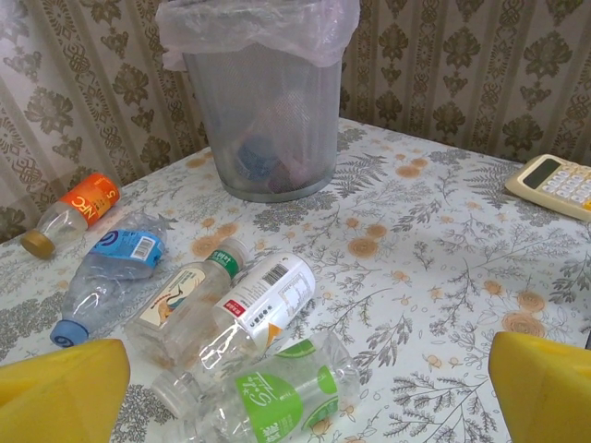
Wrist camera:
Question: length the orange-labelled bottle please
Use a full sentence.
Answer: The true length of the orange-labelled bottle, not its pixel size, is 15.4 cm.

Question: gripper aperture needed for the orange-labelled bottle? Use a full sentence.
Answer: Width-wise, the orange-labelled bottle comes in at 5.5 cm.

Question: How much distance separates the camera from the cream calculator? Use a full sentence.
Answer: The cream calculator sits 53.1 cm from the camera.

